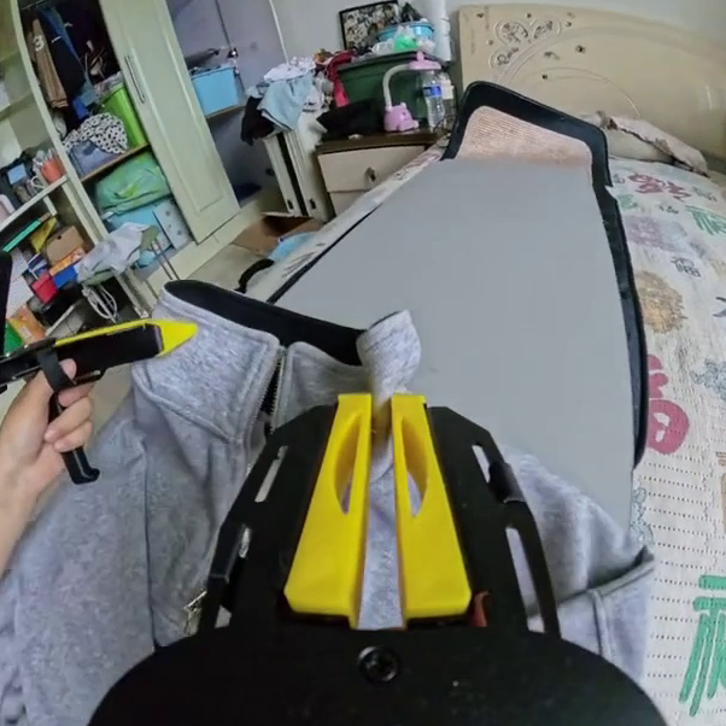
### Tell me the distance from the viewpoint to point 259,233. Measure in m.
1.959 m

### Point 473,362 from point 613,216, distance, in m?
0.574 m

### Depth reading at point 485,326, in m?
0.396 m

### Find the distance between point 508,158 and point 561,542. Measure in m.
1.173 m

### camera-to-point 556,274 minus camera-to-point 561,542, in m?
0.257 m

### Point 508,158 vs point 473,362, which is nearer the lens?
Point 473,362

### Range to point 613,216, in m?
0.584 m

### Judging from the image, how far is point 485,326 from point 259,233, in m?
1.893 m

